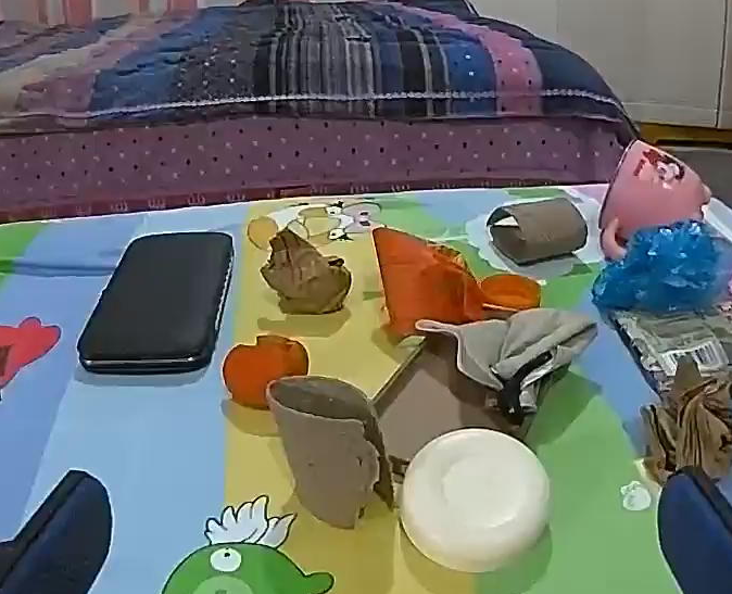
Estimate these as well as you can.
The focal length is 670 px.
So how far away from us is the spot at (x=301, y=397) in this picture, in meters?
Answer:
0.260 m.
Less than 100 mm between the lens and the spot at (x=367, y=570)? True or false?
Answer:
False.
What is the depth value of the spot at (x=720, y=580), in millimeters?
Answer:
83 mm.
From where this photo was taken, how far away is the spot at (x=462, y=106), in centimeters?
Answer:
117.0 cm.
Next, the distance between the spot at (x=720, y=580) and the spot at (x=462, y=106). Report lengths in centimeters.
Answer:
115.9 cm.
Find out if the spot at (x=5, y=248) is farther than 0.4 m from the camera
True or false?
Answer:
True.
